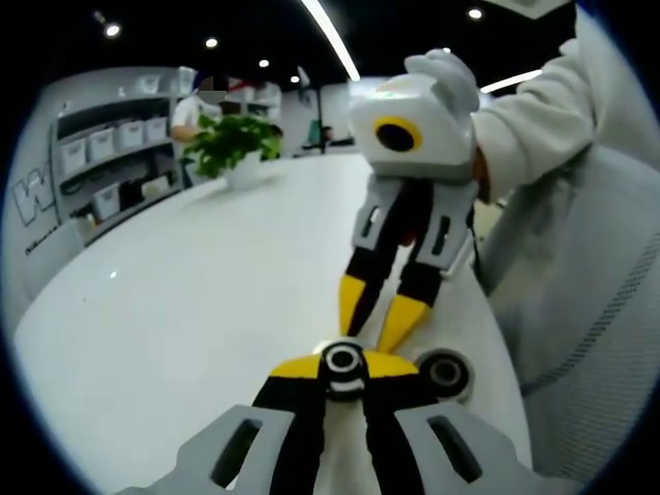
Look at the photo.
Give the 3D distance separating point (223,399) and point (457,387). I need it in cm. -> 15 centimetres
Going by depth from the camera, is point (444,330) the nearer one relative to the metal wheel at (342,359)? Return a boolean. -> false
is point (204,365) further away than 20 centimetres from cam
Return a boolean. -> false
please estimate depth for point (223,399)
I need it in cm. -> 11 centimetres
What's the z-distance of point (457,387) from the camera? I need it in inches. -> 4 inches
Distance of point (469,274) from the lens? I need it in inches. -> 8 inches
